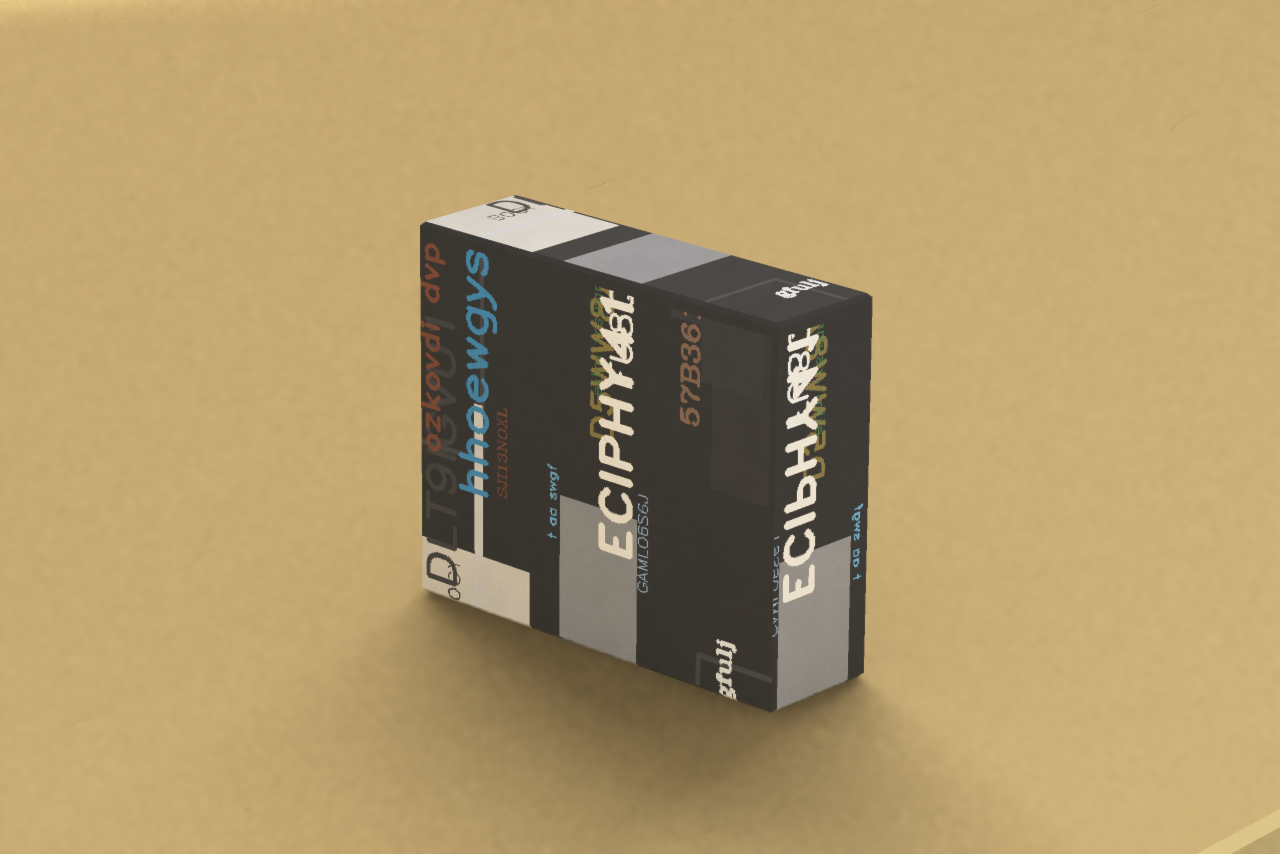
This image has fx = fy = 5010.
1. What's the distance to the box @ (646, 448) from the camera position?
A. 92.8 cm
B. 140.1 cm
A
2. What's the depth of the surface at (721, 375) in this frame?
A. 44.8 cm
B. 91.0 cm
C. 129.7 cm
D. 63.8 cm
B
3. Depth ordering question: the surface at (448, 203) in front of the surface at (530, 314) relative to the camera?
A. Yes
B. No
B
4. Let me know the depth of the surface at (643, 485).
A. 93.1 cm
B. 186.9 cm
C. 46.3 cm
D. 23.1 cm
A
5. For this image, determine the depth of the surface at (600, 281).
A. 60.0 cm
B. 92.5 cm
B
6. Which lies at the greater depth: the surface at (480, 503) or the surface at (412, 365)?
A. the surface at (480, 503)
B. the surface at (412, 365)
B
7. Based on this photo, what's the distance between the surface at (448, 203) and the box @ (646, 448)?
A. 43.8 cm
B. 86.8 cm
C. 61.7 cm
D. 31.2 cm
D
